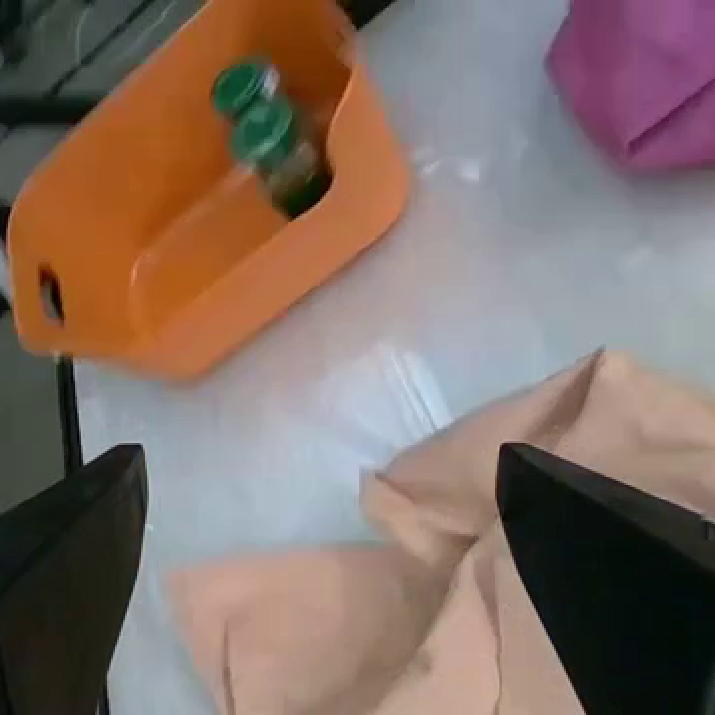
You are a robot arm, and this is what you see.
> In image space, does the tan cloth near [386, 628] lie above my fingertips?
no
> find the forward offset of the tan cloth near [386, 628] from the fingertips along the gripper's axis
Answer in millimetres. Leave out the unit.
168
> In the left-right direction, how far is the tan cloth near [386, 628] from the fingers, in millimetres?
50 to the right
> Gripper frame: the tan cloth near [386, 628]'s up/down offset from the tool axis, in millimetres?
191 down
